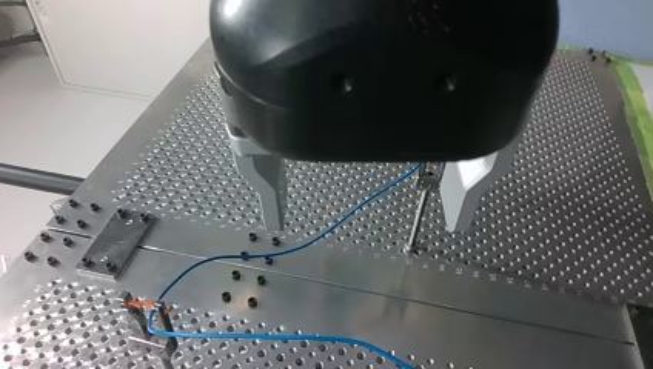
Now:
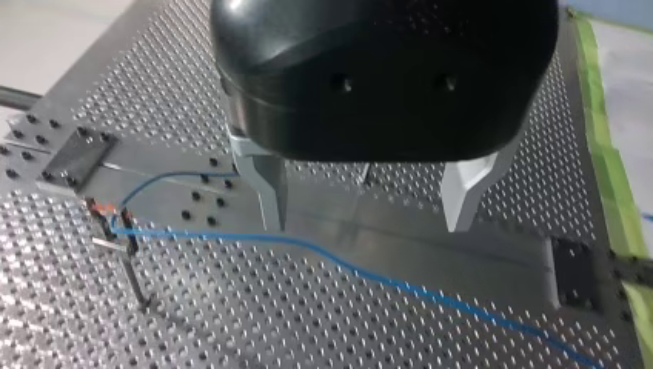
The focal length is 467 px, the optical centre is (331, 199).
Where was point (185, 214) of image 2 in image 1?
[225, 295]
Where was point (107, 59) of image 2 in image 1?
[146, 139]
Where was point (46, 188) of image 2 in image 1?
[86, 274]
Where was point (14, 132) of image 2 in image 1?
[57, 218]
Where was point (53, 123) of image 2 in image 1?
[94, 207]
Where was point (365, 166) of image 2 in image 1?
[411, 233]
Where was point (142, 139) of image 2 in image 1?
[182, 217]
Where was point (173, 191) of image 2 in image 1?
[212, 270]
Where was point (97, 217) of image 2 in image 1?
[135, 313]
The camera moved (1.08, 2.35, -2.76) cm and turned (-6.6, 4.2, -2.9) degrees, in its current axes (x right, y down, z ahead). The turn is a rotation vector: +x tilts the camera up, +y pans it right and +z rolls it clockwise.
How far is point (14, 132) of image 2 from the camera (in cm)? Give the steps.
Match in image 1: (57, 218)
Lens distortion: small
Without the rotation = (57, 218) rotated by (6.6, -4.2, 2.9) degrees = (8, 148)
Shift in y = 148 - 132 = 16 px
Pixels from centre = 148 - 199 = -51 px
Depth = (focal length · move down - pixels from centre · move ahead) / shift = (467 · 2.35 - (-51) · (-2.76)) / 16 = (1097.45 - 140.76) / 16 = 956.69 / 16 = 59.8 cm
